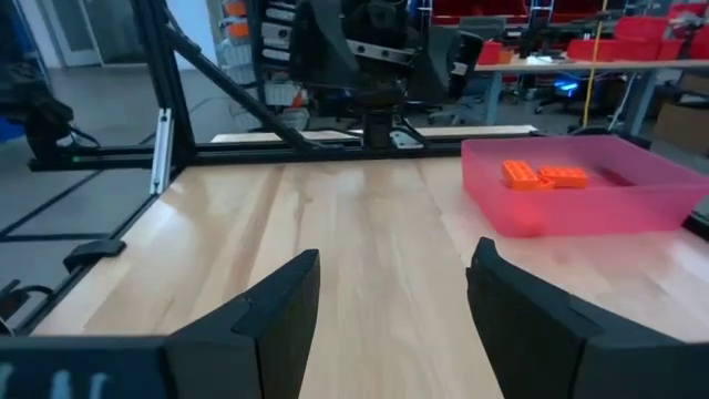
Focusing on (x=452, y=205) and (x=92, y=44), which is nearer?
(x=452, y=205)

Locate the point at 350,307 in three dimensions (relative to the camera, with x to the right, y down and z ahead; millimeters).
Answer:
(-6, 99, 336)

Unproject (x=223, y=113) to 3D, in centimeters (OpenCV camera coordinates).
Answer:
(-125.0, -82.4, 335.1)

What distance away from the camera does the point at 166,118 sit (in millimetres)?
588

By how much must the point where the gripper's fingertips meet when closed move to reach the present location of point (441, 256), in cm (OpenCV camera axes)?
(8.4, 4.3, 29.3)

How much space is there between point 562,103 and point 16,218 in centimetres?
467.4

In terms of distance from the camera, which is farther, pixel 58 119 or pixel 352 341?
pixel 58 119

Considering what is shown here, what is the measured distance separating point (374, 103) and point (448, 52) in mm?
364

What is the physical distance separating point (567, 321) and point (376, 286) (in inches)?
11.98

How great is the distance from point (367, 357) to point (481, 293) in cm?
21.9

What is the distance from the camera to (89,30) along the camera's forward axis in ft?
14.41

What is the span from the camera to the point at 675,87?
2.88m

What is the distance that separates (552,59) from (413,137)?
2.05m

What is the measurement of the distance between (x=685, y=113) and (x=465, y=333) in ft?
11.47

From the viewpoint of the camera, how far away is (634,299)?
338 millimetres

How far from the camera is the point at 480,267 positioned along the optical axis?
0.09 metres

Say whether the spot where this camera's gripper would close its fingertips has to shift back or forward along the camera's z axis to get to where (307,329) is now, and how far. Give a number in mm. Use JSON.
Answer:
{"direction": "back", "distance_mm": 20}

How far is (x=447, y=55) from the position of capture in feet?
0.86

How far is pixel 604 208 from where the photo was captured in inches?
16.19

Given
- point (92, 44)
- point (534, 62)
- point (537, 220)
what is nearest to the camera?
point (537, 220)

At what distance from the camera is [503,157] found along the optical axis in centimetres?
55.5

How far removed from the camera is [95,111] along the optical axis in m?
3.48

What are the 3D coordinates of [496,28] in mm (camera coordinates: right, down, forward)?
(1003, -1242, 2555)

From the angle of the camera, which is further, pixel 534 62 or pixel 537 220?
pixel 534 62

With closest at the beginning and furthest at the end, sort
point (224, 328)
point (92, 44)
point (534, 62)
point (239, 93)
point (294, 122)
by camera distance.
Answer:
point (224, 328) < point (239, 93) < point (534, 62) < point (294, 122) < point (92, 44)

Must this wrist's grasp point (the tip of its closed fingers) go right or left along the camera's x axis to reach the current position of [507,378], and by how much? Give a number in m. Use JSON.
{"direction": "right", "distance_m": 0.024}

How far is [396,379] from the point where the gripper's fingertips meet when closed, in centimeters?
19.8
